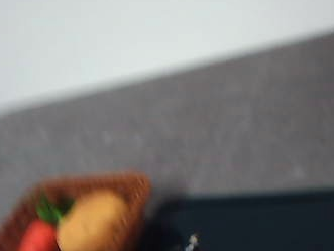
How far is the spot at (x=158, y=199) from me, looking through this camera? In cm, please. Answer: 57.5 centimeters, roughly.
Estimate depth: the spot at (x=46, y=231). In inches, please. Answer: Looks like 21.2 inches.
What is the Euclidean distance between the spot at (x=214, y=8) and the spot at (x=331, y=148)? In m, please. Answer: Around 0.343 meters, point to point.
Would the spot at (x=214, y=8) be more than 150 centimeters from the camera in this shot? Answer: no
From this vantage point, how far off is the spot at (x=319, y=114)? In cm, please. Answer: That's 57.6 centimeters.
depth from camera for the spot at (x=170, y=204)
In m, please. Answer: Looks like 0.558 meters.
